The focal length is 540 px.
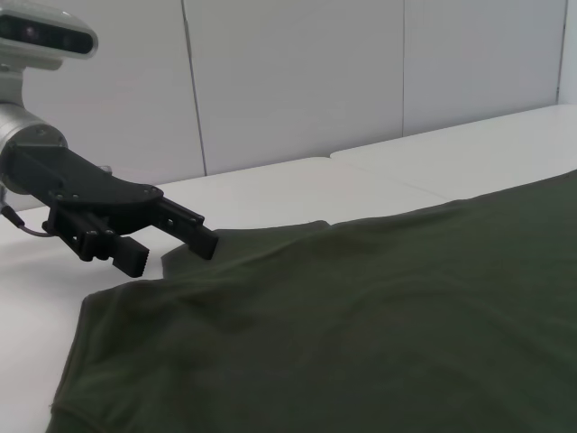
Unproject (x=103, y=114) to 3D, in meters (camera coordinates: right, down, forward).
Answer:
(-0.267, -0.145, 0.769)

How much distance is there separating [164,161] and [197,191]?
89 mm

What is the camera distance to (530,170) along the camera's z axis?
29.44 inches

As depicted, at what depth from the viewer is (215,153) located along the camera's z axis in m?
0.857

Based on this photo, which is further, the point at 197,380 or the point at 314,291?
the point at 314,291

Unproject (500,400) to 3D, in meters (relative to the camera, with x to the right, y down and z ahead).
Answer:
(0.117, 0.104, 0.314)

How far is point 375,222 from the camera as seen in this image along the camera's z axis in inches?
22.81

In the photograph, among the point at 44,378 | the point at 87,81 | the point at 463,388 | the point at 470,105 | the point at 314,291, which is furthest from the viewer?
the point at 470,105

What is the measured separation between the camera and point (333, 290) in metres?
0.449

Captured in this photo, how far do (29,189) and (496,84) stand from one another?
908mm

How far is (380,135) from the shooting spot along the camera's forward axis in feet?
3.259

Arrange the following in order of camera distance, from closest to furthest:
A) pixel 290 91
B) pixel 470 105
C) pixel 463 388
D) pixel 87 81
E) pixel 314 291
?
1. pixel 463 388
2. pixel 314 291
3. pixel 87 81
4. pixel 290 91
5. pixel 470 105

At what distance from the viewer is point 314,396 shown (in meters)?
0.329

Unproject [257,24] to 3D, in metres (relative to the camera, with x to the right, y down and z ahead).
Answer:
(-0.055, -0.291, 0.829)

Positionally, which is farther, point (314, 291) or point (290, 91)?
point (290, 91)

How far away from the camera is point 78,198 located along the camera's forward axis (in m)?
0.421

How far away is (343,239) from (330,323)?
0.147 meters

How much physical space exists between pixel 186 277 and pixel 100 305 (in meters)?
0.074

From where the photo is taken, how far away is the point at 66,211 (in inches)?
16.18

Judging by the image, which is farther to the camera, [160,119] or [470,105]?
[470,105]

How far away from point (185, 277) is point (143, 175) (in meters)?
0.374

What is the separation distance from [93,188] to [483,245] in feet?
1.150

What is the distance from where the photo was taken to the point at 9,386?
1.230 ft
